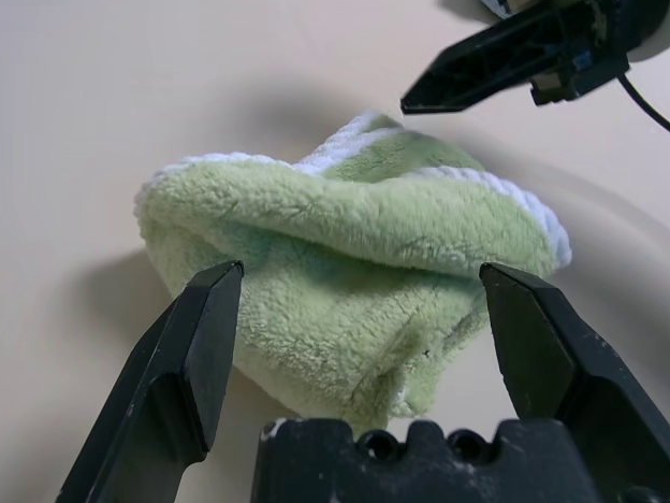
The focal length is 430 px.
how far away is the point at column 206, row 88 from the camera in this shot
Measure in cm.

approx. 28.8cm

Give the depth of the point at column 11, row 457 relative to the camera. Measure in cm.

approx. 15.8cm

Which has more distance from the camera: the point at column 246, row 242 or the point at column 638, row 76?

the point at column 638, row 76

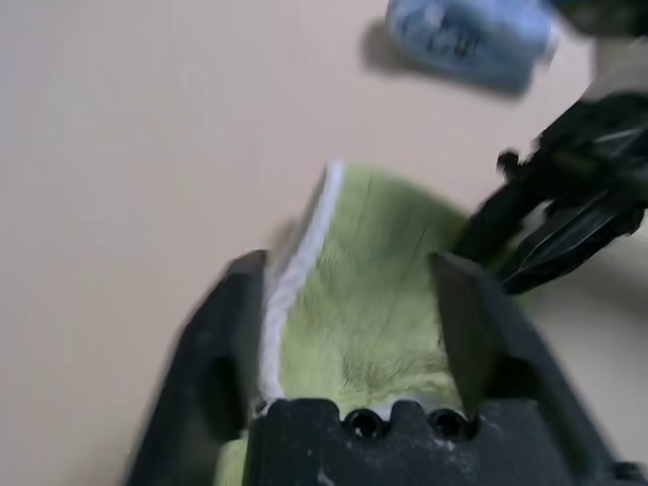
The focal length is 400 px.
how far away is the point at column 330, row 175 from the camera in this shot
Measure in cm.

approx. 21.1cm

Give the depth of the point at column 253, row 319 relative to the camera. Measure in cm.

approx. 9.8cm

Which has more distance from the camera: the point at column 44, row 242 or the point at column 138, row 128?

the point at column 138, row 128

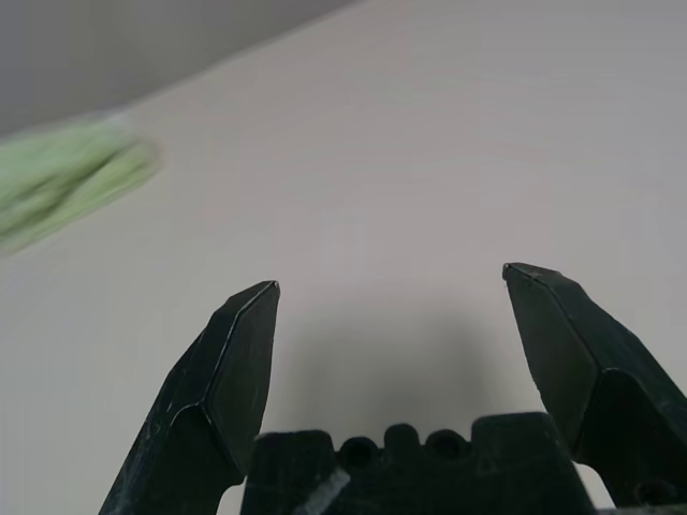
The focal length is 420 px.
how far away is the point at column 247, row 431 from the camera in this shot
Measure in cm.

approx. 9.2cm

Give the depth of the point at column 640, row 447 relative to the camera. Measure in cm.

approx. 7.1cm

